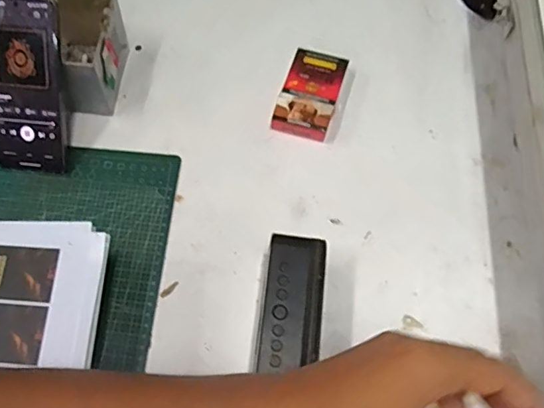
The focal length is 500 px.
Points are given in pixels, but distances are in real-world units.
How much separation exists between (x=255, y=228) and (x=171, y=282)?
0.095 metres

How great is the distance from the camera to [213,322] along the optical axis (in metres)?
0.437

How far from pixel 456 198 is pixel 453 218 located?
0.023 metres

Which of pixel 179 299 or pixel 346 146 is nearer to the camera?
pixel 179 299

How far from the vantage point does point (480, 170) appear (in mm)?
532

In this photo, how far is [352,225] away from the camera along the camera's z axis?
0.496m

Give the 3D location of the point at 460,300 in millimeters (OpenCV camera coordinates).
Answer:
(161, 86, 467)

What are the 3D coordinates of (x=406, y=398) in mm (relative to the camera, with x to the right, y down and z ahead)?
(59, 88, 233)

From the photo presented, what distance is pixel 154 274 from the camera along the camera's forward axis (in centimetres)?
45.8

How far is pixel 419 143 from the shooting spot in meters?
0.546

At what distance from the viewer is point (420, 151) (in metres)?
0.542

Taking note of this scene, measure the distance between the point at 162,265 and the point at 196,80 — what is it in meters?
0.212

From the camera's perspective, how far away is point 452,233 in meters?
0.500

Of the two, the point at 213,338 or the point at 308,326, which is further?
the point at 213,338

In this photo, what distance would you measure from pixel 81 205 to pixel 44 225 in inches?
2.92

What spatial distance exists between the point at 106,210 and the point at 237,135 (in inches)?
6.31

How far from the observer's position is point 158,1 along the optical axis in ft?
1.917

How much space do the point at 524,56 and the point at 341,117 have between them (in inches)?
6.42

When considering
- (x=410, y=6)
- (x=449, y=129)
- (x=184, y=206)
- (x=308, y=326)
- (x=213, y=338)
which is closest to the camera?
(x=308, y=326)

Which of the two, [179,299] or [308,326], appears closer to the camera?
[308,326]

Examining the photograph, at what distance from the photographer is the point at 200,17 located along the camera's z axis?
1.880ft

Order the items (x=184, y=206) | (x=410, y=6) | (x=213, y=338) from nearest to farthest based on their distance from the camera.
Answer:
(x=213, y=338) → (x=184, y=206) → (x=410, y=6)

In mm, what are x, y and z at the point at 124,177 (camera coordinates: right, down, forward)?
(-152, -27, 497)
